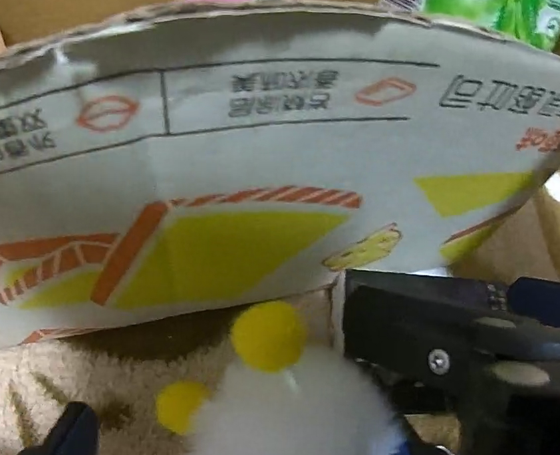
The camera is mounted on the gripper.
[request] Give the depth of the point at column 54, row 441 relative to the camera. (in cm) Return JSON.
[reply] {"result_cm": 7.3}
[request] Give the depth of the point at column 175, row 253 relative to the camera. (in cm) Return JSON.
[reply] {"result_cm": 9.6}
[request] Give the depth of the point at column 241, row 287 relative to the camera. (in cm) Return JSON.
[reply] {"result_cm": 12.5}
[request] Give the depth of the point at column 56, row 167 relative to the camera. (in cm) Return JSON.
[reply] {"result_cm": 5.9}
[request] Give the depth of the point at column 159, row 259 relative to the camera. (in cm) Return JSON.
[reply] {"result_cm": 9.6}
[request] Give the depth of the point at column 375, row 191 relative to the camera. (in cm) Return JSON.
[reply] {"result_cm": 9.5}
